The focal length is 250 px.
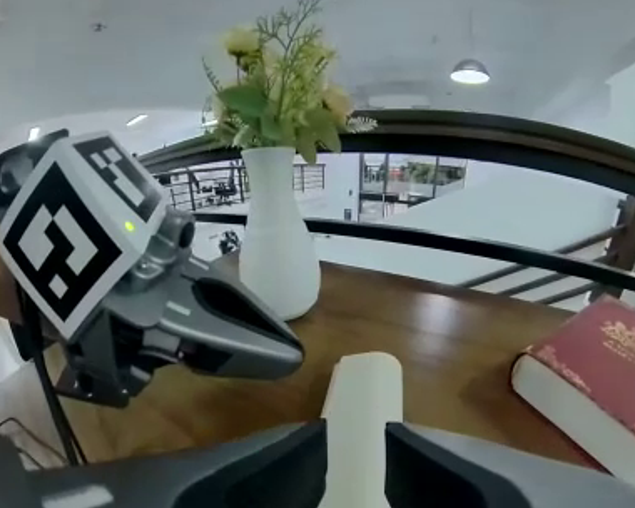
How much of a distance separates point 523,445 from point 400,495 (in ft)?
0.500

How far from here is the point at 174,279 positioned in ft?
0.511

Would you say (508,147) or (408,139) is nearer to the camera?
(508,147)

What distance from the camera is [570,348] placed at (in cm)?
15.4

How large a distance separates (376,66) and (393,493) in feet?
17.223

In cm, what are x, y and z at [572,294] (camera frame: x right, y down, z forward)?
(193.5, 22.9, 134.7)

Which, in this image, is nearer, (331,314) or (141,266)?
(141,266)

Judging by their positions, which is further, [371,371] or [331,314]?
[331,314]

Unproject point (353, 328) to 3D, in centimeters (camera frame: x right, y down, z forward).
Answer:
(4.3, 8.9, 29.2)

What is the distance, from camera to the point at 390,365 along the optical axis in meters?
0.195

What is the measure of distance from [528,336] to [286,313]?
31.4 cm

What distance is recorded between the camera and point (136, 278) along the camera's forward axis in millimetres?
122

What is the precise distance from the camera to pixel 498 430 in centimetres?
14.0

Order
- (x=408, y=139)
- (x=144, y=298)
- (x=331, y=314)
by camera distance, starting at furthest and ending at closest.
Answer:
(x=408, y=139) → (x=331, y=314) → (x=144, y=298)

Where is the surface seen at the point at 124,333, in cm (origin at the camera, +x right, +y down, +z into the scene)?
(-11.0, 4.0, 12.2)

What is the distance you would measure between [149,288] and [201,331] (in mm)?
38

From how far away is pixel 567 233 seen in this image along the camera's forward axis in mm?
1348

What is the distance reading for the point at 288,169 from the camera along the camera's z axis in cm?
28.0

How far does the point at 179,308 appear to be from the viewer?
0.139 metres

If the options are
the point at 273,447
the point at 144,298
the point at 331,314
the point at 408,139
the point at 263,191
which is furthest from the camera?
the point at 408,139

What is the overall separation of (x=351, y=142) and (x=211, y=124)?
29.0 centimetres

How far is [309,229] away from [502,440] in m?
0.549

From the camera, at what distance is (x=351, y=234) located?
56.4cm
